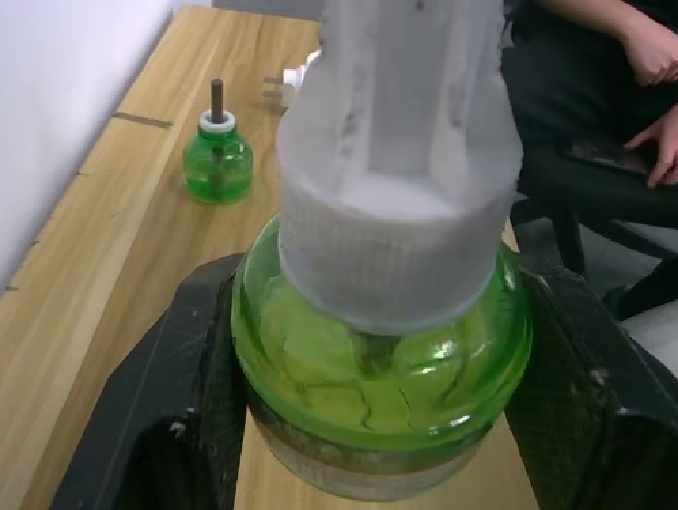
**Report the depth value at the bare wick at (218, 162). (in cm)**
31.8

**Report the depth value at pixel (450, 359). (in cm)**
6.5

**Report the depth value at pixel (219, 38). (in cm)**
47.4

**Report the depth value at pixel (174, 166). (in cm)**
35.2

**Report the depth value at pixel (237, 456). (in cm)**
7.2

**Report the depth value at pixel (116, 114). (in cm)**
37.9

